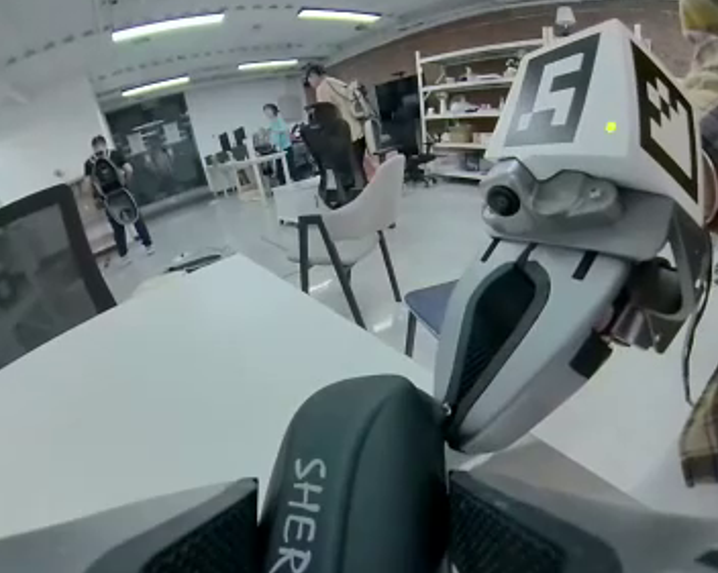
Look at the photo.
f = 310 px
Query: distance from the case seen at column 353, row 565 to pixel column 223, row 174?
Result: 20.4 feet
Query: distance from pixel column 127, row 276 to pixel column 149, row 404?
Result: 12.5 feet
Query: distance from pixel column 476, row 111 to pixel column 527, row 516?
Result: 16.4 feet
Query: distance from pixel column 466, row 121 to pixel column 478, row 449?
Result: 16.9 feet
